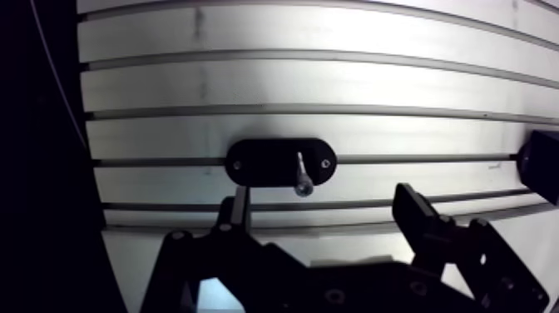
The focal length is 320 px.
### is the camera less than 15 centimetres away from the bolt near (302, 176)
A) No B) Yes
A)

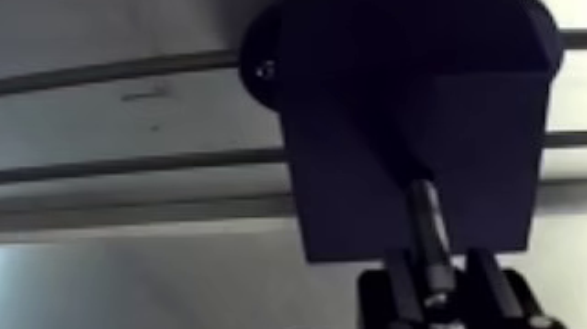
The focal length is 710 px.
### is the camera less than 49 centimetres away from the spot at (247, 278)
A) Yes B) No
A)

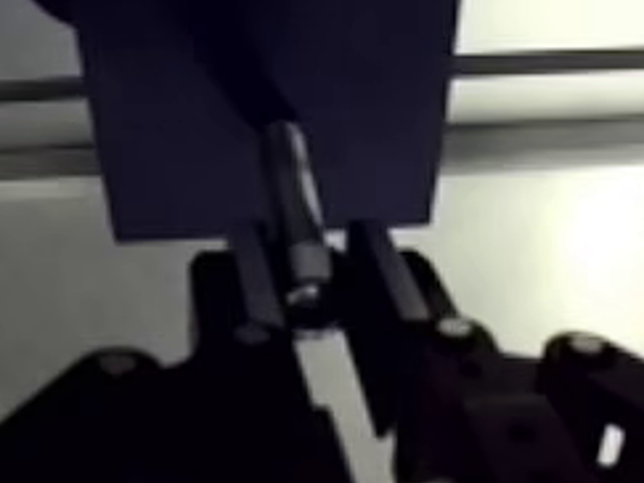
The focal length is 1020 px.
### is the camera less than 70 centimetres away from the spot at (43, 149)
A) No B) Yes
B)

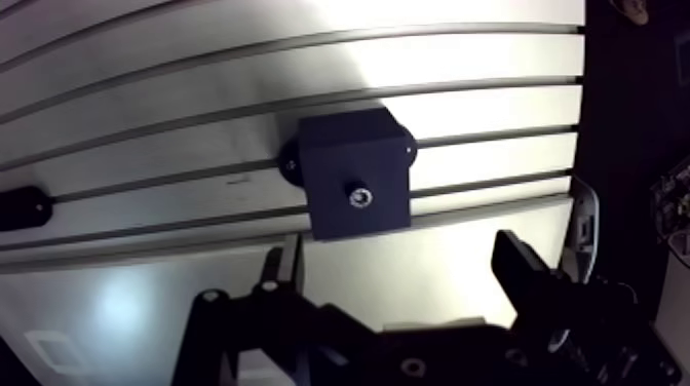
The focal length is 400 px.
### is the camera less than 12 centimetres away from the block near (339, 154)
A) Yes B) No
B)

